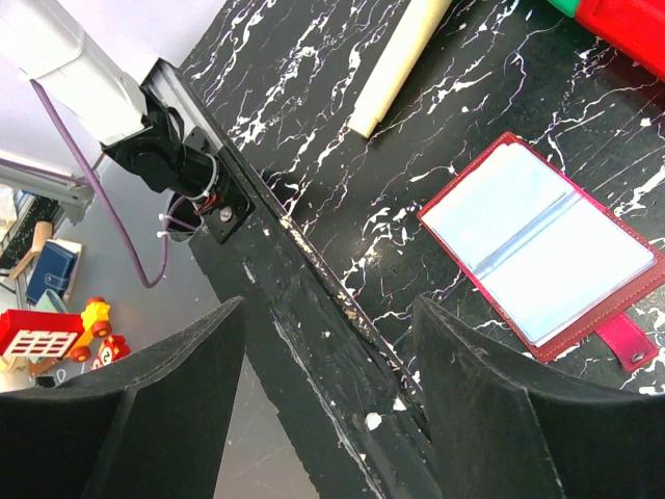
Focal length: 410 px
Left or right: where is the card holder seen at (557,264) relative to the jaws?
right

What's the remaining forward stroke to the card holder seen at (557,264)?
10.1 centimeters

